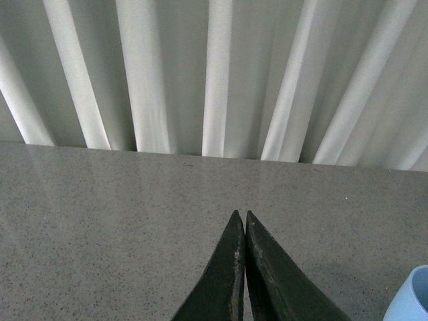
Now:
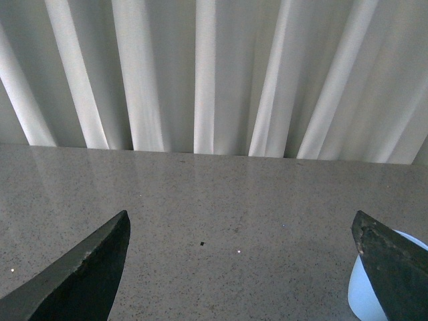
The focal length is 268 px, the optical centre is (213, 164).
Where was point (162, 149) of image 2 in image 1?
[168, 150]
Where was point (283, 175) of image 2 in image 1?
[300, 183]
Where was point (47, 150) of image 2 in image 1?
[44, 150]
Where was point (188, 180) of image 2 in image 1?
[196, 187]
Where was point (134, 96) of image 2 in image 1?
[139, 94]
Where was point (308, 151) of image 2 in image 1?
[326, 156]
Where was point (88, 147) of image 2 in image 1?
[88, 147]
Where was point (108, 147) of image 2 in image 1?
[109, 147]
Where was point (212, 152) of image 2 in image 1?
[222, 154]
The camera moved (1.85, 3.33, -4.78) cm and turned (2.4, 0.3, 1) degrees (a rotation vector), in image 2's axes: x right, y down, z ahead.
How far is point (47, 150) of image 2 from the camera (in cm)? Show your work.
Same point in image 1: (44, 150)
Lens distortion: small
Without the rotation = (44, 150) rotated by (-2.4, -0.3, -1) degrees = (42, 164)
Disparity in y = 164 - 150 = 14 px
Pixels from centre = 164 - 164 = 0 px
Depth = (focal length · move down - pixels from centre · move ahead) / disparity = (268 · 3.33 - 0 · (-4.78)) / 14 = (892.44 - 0) / 14 = 892.44 / 14 = 63.7 cm
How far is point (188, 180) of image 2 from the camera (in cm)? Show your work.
Same point in image 1: (196, 187)
Lens distortion: small
Without the rotation = (196, 187) rotated by (-2.4, -0.3, -1) degrees = (195, 199)
Disparity in y = 199 - 180 = 19 px
Pixels from centre = 199 - 164 = 35 px
Depth = (focal length · move down - pixels from centre · move ahead) / disparity = (268 · 3.33 - 35 · (-4.78)) / 19 = (892.44 - (-167.3)) / 19 = 1059.74 / 19 = 55.8 cm
